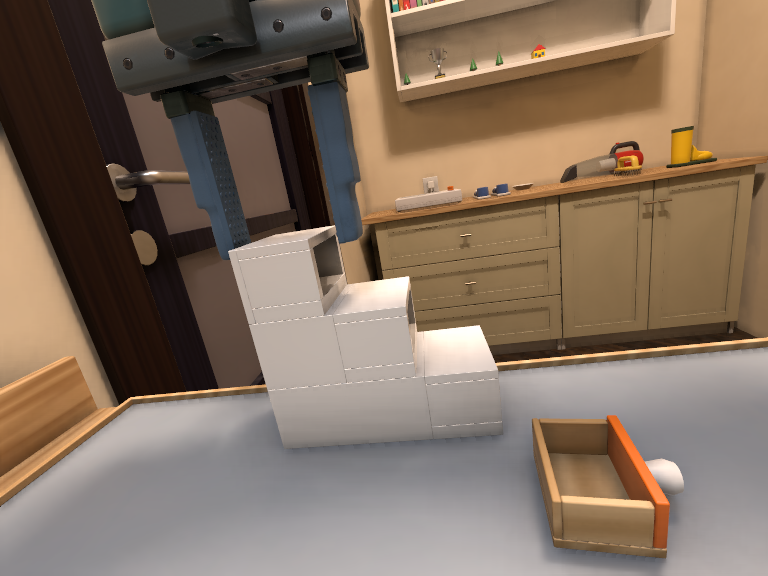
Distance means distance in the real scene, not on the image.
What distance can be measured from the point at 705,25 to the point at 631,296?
1.338 metres

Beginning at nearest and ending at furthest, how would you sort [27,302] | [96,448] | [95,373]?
[96,448], [27,302], [95,373]

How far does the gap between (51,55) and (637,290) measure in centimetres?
200.6

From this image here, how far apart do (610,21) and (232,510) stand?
237.1 cm

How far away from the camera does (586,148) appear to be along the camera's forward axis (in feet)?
6.139

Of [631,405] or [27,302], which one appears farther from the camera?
[27,302]

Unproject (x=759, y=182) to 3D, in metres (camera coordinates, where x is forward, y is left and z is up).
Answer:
(1.504, -1.608, 0.452)

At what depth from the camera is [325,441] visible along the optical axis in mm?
193

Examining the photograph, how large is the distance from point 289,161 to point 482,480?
1.081 meters

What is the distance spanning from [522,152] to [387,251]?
0.944 m

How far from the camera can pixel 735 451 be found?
15.0 cm

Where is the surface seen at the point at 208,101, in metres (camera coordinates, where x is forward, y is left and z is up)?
(0.188, 0.094, 0.100)

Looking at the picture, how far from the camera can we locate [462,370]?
175 millimetres

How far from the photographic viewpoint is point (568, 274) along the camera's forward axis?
65.12 inches

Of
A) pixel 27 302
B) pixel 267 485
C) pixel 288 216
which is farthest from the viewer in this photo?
pixel 288 216

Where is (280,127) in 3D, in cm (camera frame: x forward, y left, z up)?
(103.3, 30.5, 47.2)

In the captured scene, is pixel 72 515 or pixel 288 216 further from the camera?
pixel 288 216

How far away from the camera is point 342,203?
17.6 centimetres

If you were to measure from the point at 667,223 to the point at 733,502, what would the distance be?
6.081ft

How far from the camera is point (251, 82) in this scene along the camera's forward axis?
6.95 inches

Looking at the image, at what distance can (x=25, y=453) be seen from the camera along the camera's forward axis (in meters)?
0.245

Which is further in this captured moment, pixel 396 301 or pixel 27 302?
pixel 27 302

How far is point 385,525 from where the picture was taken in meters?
0.143
